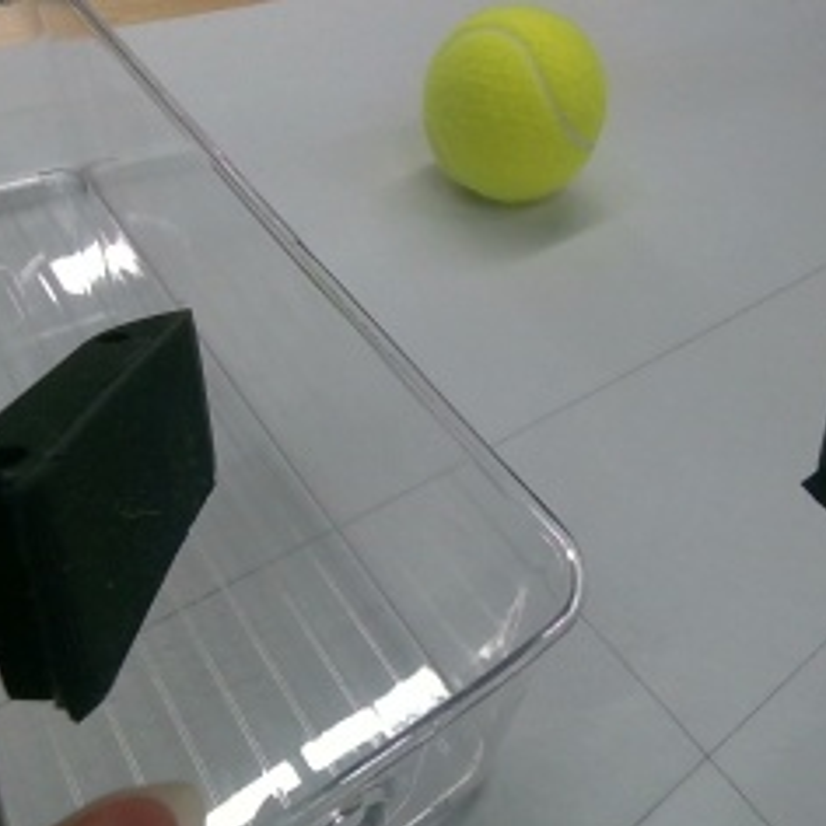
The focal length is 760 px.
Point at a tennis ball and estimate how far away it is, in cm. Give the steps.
Pixel: (512, 89)
Edge pixels: (425, 105), (603, 105)
Span in the image = 603 - 425 = 178 px
Physical span: about 6.2 cm
Distance from the camera = focal length * physical span / span in the image = 760 * 6.2 / 178 = 26.5 cm
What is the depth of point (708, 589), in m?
0.19
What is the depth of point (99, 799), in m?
0.14
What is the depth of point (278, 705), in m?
0.16
